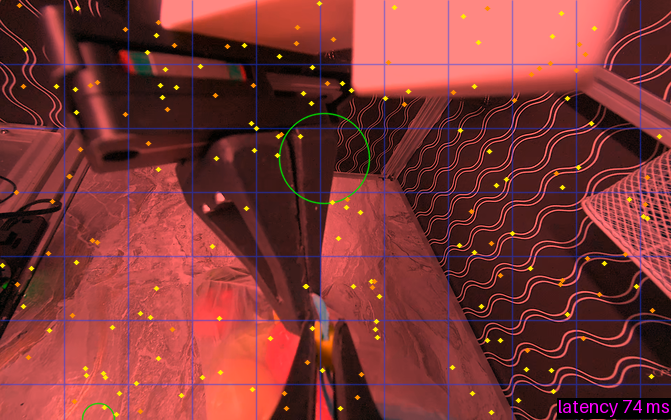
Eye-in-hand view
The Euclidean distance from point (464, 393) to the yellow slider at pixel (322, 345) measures 47.6 cm.
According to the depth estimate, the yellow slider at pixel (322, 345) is 8.6 cm from the camera.
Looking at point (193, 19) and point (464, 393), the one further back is point (464, 393).
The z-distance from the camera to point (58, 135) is 45.2 cm.
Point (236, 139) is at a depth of 6.8 cm.
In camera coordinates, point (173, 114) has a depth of 6.0 cm.
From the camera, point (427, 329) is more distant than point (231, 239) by 34.4 cm.
